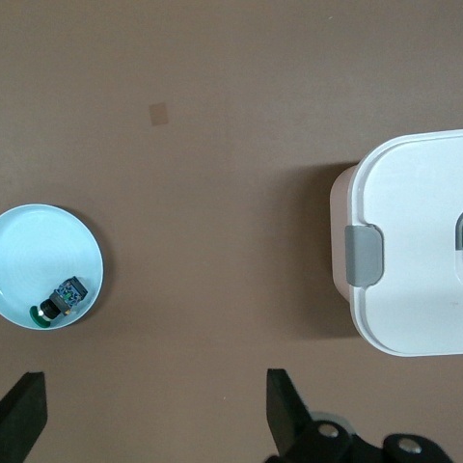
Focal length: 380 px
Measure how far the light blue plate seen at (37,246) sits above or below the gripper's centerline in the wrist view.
Up: 0.5 inches.
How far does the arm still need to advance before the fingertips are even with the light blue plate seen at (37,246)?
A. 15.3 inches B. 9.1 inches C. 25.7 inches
A
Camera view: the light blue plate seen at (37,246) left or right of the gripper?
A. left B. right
A
